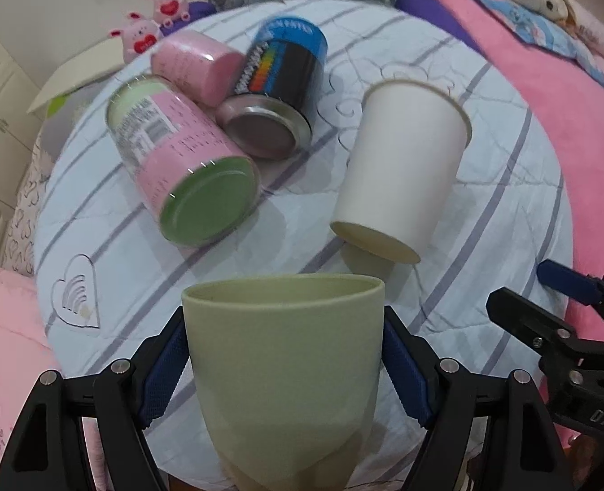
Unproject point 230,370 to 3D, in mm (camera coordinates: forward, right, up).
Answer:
(74, -21, -37)

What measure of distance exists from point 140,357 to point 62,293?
0.18m

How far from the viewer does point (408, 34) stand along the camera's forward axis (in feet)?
0.77

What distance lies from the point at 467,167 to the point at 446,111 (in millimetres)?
75

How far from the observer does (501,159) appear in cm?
17.5

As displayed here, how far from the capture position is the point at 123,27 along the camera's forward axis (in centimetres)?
37.6

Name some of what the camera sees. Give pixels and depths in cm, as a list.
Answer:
- pale green cup [284, 371]: 7.2 cm
- green lid [210, 203]: 13.9 cm
- white paper cup [400, 165]: 12.0 cm
- pink cylinder [194, 64]: 17.1 cm
- striped quilt-covered round table [490, 218]: 16.1 cm

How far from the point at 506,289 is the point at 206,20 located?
0.45 m

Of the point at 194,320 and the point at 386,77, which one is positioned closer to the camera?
the point at 194,320

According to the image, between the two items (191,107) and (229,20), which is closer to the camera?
(191,107)

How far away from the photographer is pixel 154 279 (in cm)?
16.6

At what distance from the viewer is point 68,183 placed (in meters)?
0.20

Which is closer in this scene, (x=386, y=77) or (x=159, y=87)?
(x=159, y=87)

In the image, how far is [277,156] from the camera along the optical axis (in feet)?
0.60

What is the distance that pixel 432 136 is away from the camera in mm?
120

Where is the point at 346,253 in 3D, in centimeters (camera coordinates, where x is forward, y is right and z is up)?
(16.5, 2.6, -0.5)

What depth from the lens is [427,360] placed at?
0.08 m

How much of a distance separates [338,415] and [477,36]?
87.2cm
